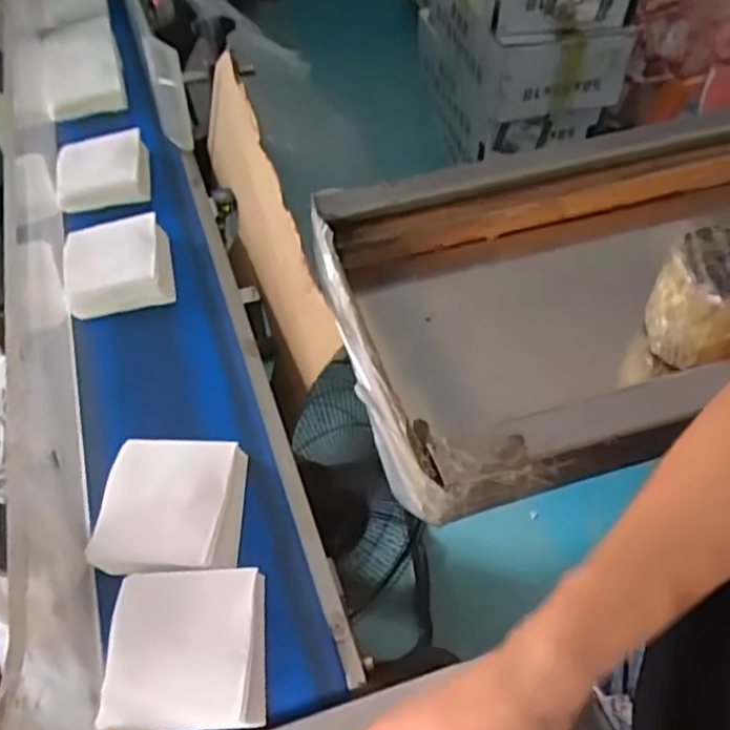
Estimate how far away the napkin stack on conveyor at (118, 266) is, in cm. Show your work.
Endpoints: (63, 277), (171, 257)
Actual span ≈ 10.7 cm
Span in pixels = √((171 − 63)² + (277 − 257)²) = 110 px
Focal length ≈ 680 px
Distance = focal length × actual span ÷ span in pixels = 680 × 10.7 ÷ 110 = 66.1 cm
